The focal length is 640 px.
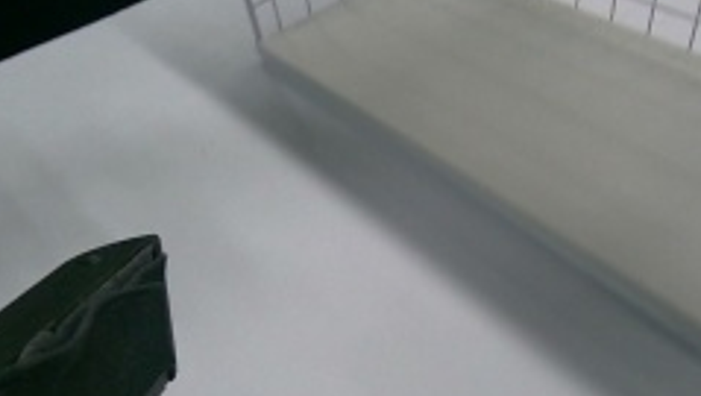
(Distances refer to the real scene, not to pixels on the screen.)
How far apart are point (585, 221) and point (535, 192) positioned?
1.07 inches

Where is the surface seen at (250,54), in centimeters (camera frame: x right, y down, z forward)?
(-6.4, -9.4, 43.0)

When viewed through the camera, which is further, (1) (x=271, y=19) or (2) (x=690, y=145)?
(1) (x=271, y=19)

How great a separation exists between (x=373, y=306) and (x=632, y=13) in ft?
0.829

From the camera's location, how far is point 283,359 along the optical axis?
0.262m

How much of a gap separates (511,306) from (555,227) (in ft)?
0.128

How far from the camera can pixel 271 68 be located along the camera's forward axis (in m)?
0.414

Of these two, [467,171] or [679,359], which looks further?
[467,171]

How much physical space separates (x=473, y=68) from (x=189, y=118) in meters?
0.170

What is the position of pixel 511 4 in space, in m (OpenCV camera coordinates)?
(0.102, -0.121, 0.396)

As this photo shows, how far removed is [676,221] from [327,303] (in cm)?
15.3

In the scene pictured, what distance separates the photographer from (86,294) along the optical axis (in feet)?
0.249

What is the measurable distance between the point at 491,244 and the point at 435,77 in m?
0.114

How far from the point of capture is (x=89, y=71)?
44.5 centimetres

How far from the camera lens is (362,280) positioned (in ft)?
0.933

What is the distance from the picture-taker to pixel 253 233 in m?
0.316

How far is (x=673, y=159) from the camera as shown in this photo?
28.0 centimetres

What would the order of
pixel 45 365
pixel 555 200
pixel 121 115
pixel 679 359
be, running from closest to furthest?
pixel 45 365, pixel 679 359, pixel 555 200, pixel 121 115

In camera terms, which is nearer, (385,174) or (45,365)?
(45,365)

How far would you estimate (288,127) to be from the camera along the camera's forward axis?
1.214 ft

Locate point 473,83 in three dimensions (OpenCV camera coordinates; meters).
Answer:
(0.068, -0.062, 0.344)

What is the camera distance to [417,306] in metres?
0.269

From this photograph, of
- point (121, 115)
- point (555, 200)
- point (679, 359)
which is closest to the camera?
point (679, 359)
